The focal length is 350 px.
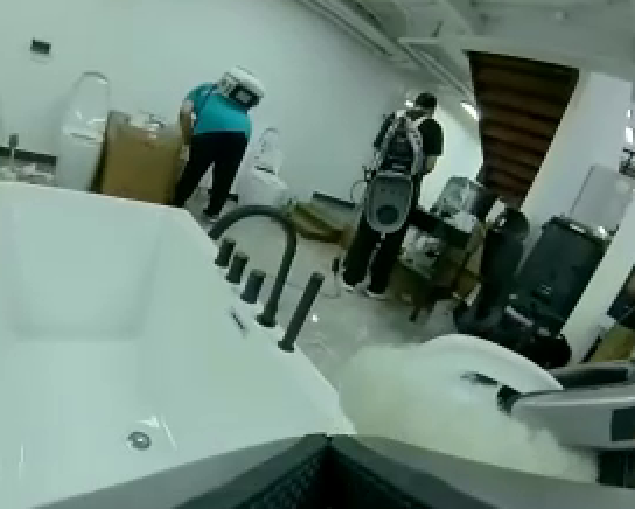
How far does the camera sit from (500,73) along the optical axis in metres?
3.53

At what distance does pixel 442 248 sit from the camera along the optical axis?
309.0 centimetres

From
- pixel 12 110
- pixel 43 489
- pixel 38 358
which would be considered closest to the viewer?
pixel 43 489

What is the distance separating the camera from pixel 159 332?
1.18 metres

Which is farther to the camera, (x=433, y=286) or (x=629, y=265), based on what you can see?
(x=433, y=286)

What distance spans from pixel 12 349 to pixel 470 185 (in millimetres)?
4422

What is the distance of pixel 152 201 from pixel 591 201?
182.88 inches

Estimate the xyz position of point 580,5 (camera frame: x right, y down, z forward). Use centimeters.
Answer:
(202.7, -196.0, 204.2)

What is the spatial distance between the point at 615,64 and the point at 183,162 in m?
3.67

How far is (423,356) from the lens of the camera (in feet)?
0.71

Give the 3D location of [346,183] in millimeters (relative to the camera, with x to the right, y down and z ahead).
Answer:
(421, -1036, 5054)

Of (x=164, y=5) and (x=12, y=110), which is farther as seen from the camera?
(x=164, y=5)

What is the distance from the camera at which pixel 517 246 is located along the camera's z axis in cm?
186.2

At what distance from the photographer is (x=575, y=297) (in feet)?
8.35

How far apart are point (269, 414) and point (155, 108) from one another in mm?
3379

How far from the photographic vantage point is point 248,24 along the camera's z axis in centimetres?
330.2

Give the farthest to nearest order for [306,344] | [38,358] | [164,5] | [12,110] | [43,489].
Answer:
[164,5] → [12,110] → [306,344] → [38,358] → [43,489]

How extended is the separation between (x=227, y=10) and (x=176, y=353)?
137.44 inches

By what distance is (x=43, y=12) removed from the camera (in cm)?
222.8

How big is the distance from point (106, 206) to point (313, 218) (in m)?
3.17

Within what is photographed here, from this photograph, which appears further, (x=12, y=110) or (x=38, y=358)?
(x=12, y=110)

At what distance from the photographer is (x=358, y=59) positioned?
4238 mm

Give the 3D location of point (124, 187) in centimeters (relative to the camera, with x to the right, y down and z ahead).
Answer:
(-156.9, -55.1, 266.4)
